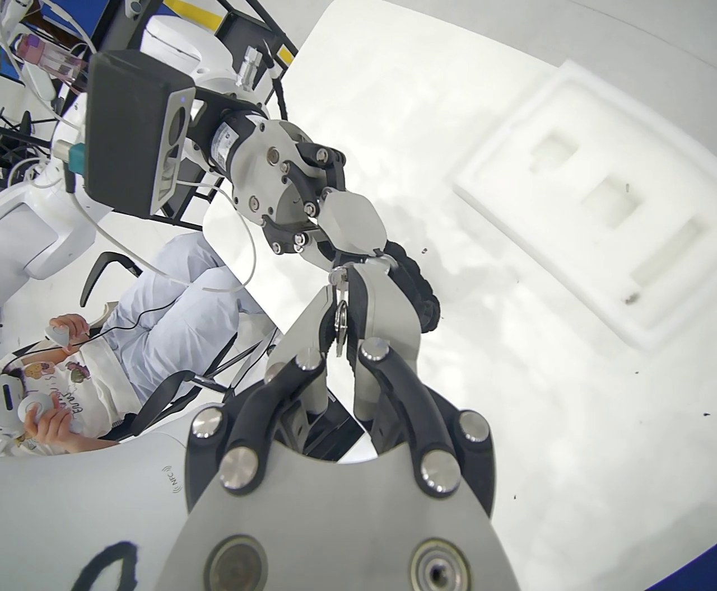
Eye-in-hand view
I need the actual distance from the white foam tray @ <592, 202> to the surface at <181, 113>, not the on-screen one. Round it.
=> 42 cm
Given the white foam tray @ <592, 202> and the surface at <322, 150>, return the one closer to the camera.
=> The surface at <322, 150>
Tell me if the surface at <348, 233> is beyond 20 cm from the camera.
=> No
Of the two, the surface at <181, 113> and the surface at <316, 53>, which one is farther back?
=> The surface at <316, 53>
